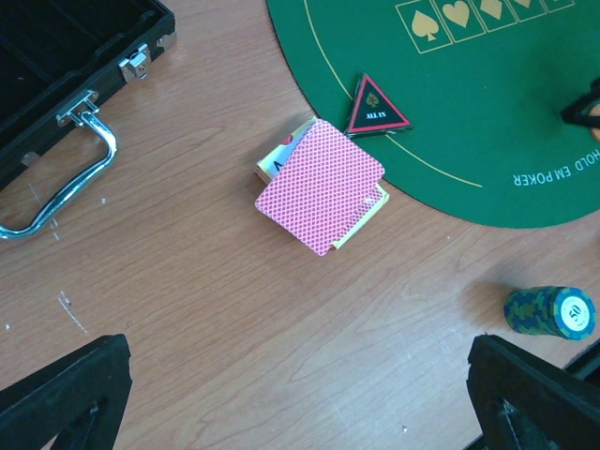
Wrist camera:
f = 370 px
from the fingertips, is the case handle located at (86, 117) under 20 in away
Options: Yes | No
Yes
Need to align with the black case located at (66, 49): what's my horizontal and vertical correction?
Options: 6.8 in to the left; 3.1 in up | 6.8 in to the right; 3.1 in down | 6.8 in to the right; 3.1 in up | 6.8 in to the left; 3.1 in down
6.8 in to the left; 3.1 in up
How far is the triangle located at (376, 116) laterally from where the fingertips are?
Options: 2.7 in to the right | 2.7 in to the left
2.7 in to the right
How far ahead of the fingertips is the triangle located at (376, 116), measured along the gripper's pointing direction?
Options: 10.2 in | 5.7 in
10.2 in
How far forward must the end effector still travel before its fingertips draw even with the black case located at (66, 49)?
Options: 1.1 in | 4.4 in | 2.1 in | 8.8 in
8.8 in
